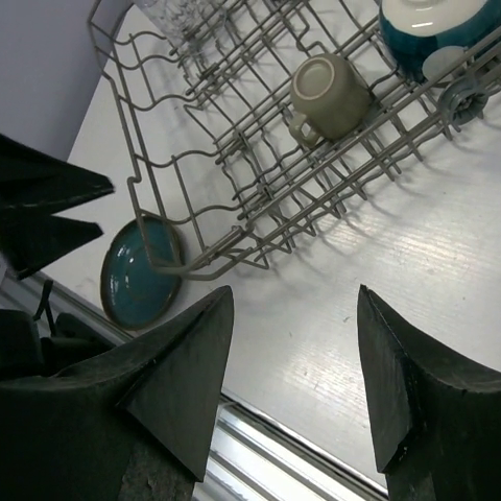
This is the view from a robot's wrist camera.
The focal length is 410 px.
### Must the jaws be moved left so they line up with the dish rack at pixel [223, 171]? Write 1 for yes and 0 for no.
1

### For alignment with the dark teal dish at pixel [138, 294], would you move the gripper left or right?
Looks like left.

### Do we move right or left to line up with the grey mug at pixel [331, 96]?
Right, judging by the image.

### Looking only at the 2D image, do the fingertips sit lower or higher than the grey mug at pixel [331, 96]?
The fingertips are lower in the 2D image.

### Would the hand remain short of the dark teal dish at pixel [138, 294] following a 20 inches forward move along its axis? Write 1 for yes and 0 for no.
0

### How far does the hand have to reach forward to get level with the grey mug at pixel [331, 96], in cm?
Something like 24.2 centimeters.

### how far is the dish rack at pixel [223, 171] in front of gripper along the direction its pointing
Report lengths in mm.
The dish rack at pixel [223, 171]: 285 millimeters.

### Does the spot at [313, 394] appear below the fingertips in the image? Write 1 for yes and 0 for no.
1.

